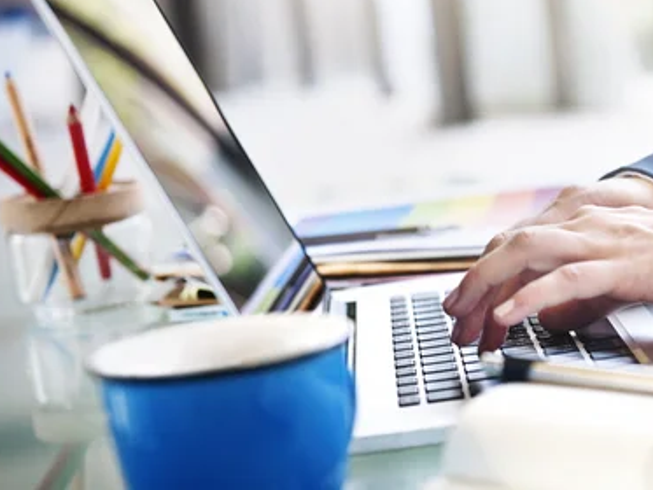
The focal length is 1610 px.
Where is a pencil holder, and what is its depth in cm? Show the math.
Location: (72, 254)
Edge pixels: (13, 270), (149, 230)
Size in the image = sqrt((149 - 13)^2 + (270 - 230)^2) = 142 px
Real size ≈ 9.7 cm
Distance from the camera = focal length * real size / size in the image = 1610 * 9.7 / 142 = 110.0 cm
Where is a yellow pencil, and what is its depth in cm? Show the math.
Location: (37, 168)
Edge pixels: (6, 74), (77, 298)
Size in the image = sqrt((77 - 6)^2 + (298 - 74)^2) = 235 px
Real size ≈ 15.9 cm
Distance from the camera = focal length * real size / size in the image = 1610 * 15.9 / 235 = 108.9 cm
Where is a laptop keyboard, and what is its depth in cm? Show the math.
Location: (461, 363)
Edge pixels: (394, 352), (629, 350)
Size in the image = sqrt((629 - 394)^2 + (352 - 350)^2) = 235 px
Real size ≈ 12.0 cm
Distance from the camera = focal length * real size / size in the image = 1610 * 12.0 / 235 = 82.2 cm
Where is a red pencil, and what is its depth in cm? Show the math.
Location: (86, 177)
Edge pixels: (70, 105), (105, 279)
Size in the image = sqrt((105 - 70)^2 + (279 - 105)^2) = 177 px
Real size ≈ 12.0 cm
Distance from the camera = focal length * real size / size in the image = 1610 * 12.0 / 177 = 109.2 cm
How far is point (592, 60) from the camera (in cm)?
126.1
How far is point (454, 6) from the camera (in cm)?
123.8
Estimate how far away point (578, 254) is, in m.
0.82
